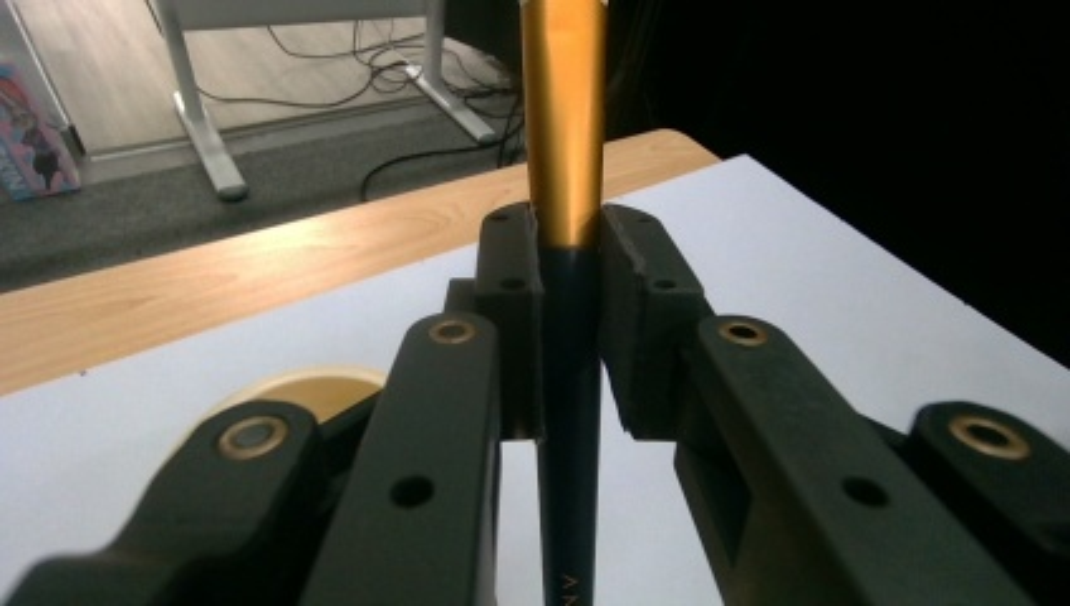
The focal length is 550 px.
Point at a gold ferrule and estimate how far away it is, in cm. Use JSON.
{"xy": [569, 122], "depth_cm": 9.8}
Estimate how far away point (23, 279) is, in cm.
110.2
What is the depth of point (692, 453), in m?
0.084
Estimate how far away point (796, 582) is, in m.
0.054
